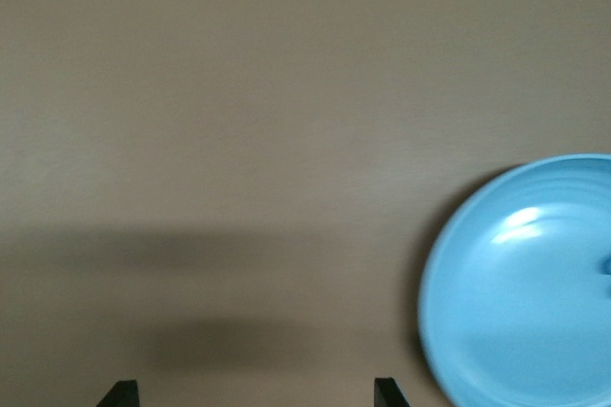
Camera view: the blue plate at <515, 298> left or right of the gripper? Confirmed: right.
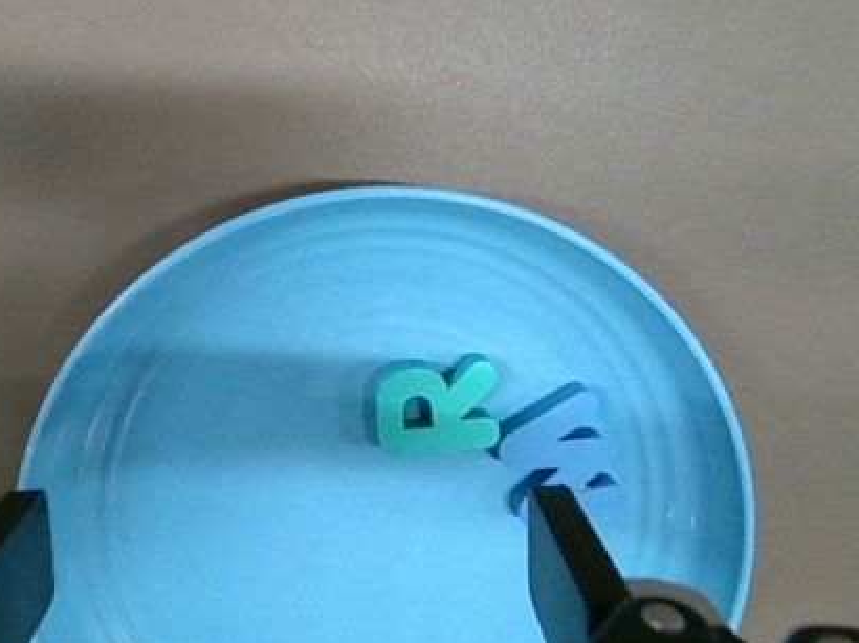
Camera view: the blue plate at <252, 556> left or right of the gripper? Confirmed: left.
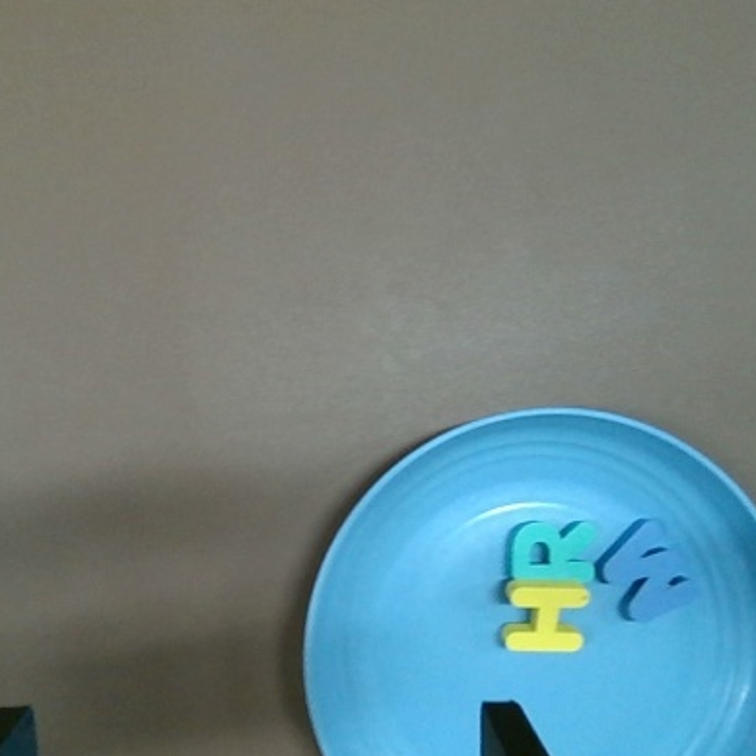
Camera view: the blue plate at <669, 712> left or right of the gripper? Confirmed: right.
